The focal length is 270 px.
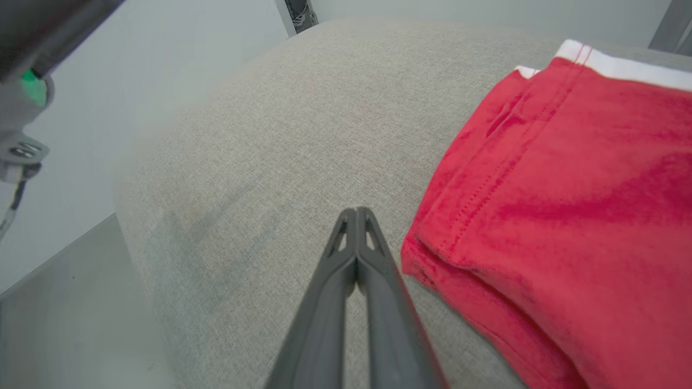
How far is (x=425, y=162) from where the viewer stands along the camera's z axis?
19.9 cm

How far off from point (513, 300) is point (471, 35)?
320mm

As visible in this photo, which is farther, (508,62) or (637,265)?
(508,62)

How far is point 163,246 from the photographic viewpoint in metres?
0.243

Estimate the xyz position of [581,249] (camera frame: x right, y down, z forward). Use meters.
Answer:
(0.091, 0.022, 0.103)

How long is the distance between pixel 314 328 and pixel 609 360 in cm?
9.0

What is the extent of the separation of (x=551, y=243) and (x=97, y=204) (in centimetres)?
99.1

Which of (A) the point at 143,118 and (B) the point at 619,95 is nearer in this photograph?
(B) the point at 619,95

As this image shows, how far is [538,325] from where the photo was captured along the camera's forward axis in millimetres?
99

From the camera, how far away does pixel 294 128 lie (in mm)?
272

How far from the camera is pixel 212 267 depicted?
20.7 centimetres

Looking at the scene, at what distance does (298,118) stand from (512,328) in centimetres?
24.6

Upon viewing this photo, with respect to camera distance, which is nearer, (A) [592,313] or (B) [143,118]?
(A) [592,313]

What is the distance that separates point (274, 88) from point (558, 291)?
0.343 meters

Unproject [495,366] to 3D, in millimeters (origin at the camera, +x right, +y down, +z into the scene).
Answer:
(67, 77, 120)

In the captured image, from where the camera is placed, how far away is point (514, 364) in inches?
4.22

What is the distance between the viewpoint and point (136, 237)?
265mm

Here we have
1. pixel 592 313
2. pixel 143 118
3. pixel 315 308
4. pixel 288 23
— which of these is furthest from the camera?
pixel 288 23

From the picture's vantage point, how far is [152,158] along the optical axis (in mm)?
336

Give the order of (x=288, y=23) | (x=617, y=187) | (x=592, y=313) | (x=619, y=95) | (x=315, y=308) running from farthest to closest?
(x=288, y=23) > (x=619, y=95) > (x=617, y=187) > (x=592, y=313) > (x=315, y=308)

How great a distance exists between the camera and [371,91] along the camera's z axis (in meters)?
0.274

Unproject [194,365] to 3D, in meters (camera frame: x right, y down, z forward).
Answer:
(-0.098, 0.111, 0.173)
